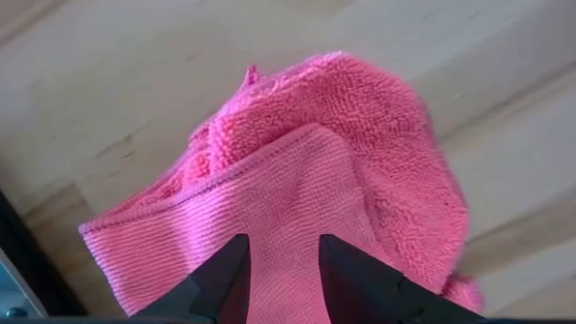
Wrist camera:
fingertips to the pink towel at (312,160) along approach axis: 4.0 centimetres.
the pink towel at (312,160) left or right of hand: Right.
